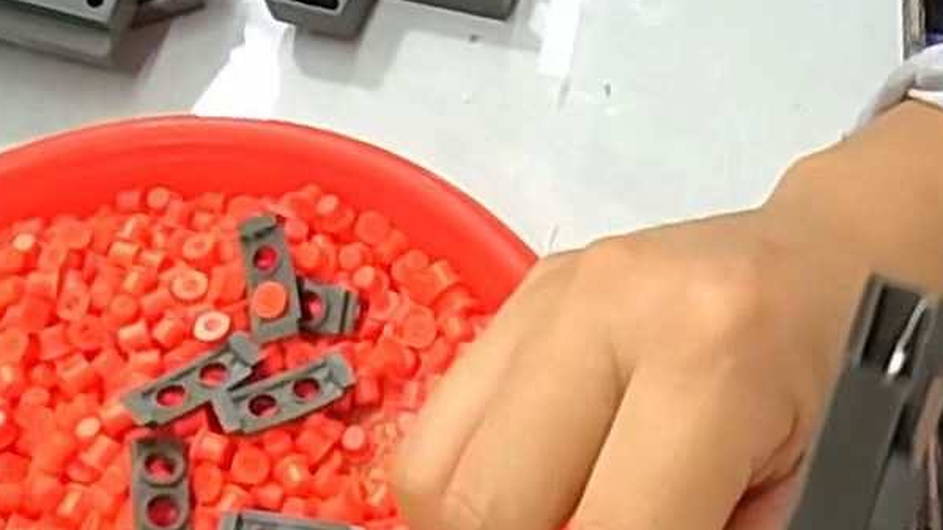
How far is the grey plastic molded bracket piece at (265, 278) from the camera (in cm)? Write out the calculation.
Opposite edges: (260, 213), (279, 340)
Actual span ≈ 3.5 cm
Span in the image = √((279 − 260)² + (340 − 213)²) = 128 px
Focal length ≈ 1140 px
Distance from the camera = focal length × actual span ÷ span in the image = 1140 × 3.5 ÷ 128 = 31.2 cm
